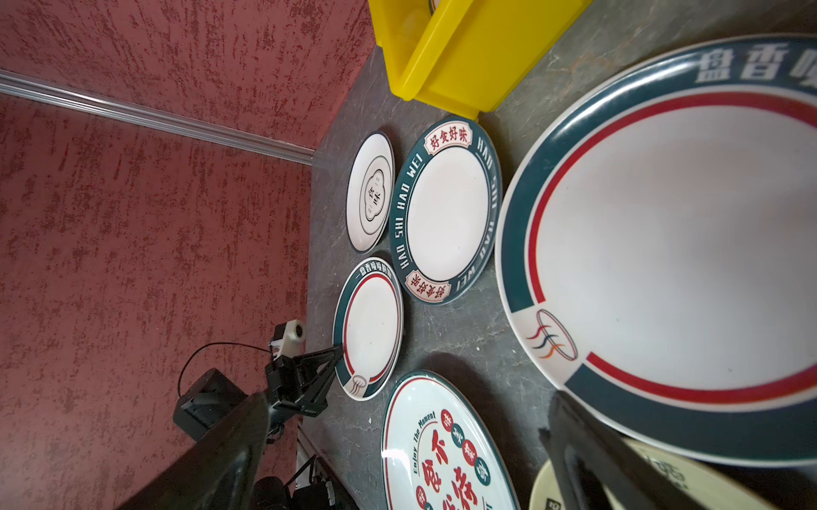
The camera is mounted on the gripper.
left or right to line up w/ the cream-yellow plate at pixel (696, 479)? Tell me briefly.
Easy: right.

left or right to line up w/ the pale plate at pixel (656, 238)? Tell me briefly.
Easy: right.

left or right to line up w/ the matching green-rimmed plate at pixel (367, 330)? Tell me briefly.
Easy: left.

Robot self-check: advance 20 cm in gripper direction; still short of the pale plate at pixel (656, 238)?
no

Please estimate how far the matching green-rimmed plate at pixel (367, 330) lies ahead of the gripper tips along its pointing axis. Tell me briefly.
Approx. 27.8 cm.

